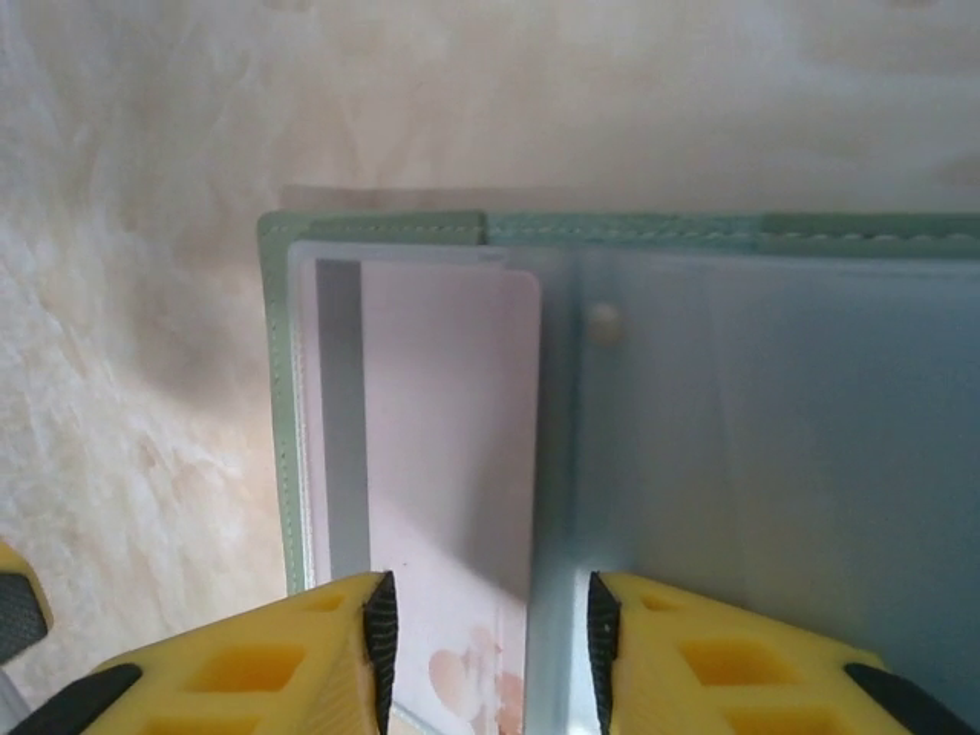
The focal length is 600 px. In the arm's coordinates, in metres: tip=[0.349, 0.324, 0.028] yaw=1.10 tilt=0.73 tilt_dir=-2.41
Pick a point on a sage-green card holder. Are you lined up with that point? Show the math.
Sage-green card holder: at (720, 406)
Where the gripper would land if it went straight down: (521, 582)
Error right in the picture ≈ 0.028 m
Error up in the picture ≈ 0.033 m
Picture right, in the arm's axes = (cos(yaw), sin(yaw)) = (cos(1.10), sin(1.10)) = (0.454, 0.891)
Picture up, in the arm's axes = (-sin(yaw), cos(yaw)) = (-0.891, 0.454)
Move = error right · picture right + error up · picture up = 0.028 · (0.454, 0.891) + 0.033 · (-0.891, 0.454) = (-0.017, 0.040) m
Target = tip + move = (0.349, 0.324) + (-0.017, 0.040) = (0.332, 0.364) m
Distance to move = √((-0.017)² + 0.040²) = 0.043 m
Lined up (within 0.02 m)? 0.043 ≥ 0.02, so no
